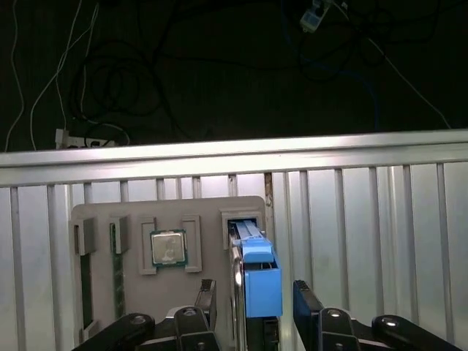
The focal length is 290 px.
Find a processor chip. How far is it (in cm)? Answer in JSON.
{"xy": [168, 243], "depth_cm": 29.8}
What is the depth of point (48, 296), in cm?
31.2
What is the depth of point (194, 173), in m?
0.320
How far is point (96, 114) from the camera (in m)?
1.142
